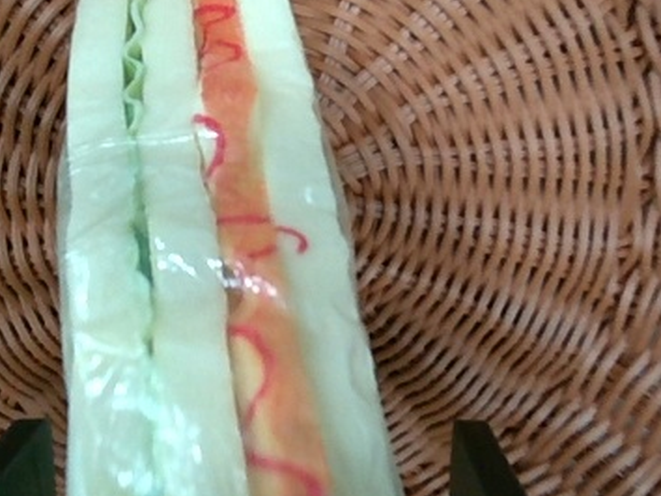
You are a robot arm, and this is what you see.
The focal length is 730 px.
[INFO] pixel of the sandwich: column 211, row 310
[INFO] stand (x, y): not in this picture
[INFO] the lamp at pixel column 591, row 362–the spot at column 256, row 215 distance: can't see any lamp
